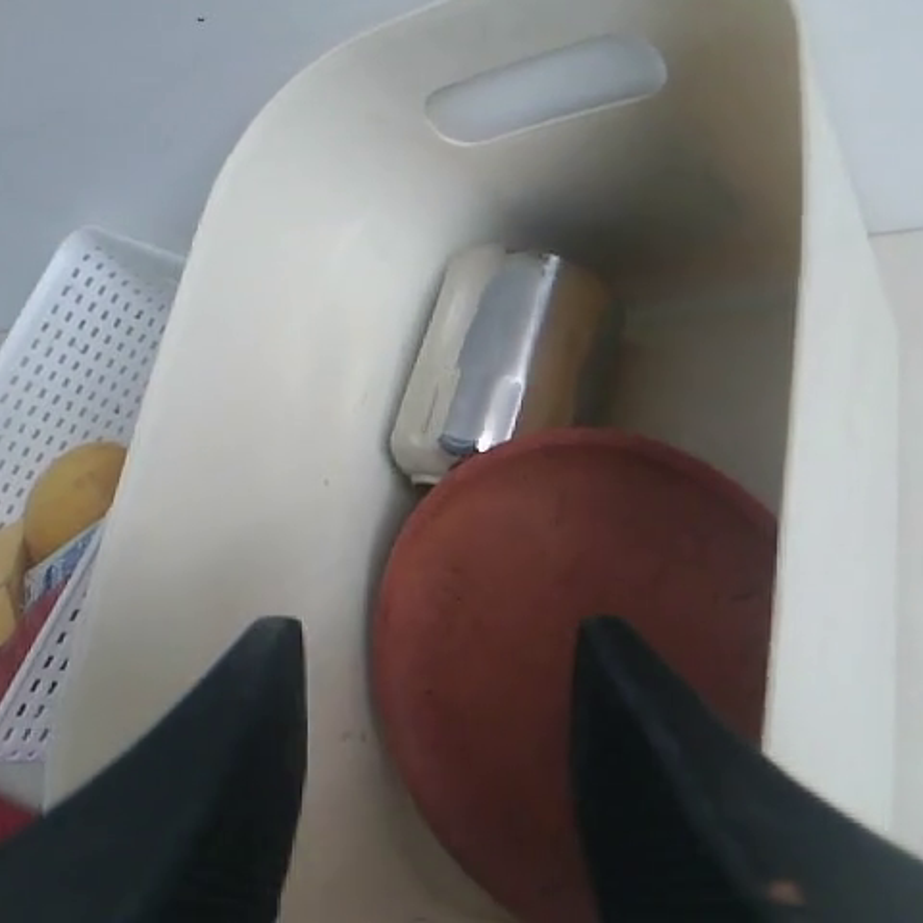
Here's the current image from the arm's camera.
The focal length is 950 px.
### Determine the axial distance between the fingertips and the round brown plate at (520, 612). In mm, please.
151 millimeters.

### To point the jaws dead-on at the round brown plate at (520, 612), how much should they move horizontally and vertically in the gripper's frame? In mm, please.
Right 26 millimeters / down 82 millimeters.

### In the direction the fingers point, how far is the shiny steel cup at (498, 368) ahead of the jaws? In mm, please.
191 millimeters.

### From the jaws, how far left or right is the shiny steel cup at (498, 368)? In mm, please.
Right 21 millimeters.

